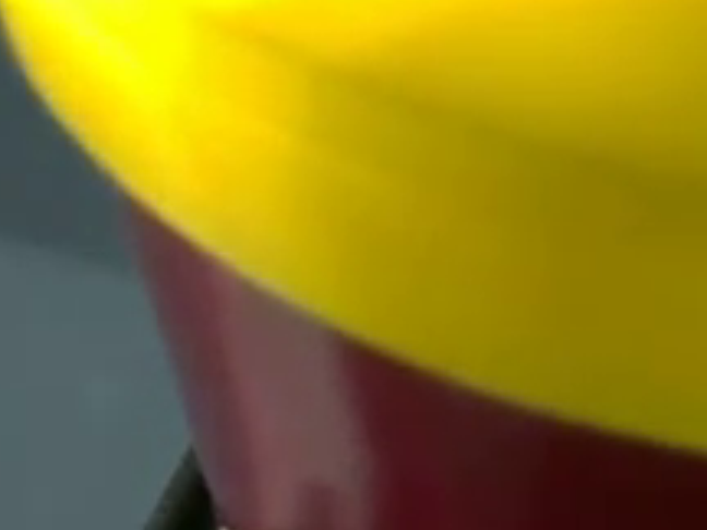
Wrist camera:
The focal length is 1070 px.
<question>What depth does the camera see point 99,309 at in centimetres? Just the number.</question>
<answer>28.9</answer>
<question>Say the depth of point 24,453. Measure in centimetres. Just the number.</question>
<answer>25.9</answer>
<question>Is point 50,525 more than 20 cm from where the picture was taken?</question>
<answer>yes</answer>
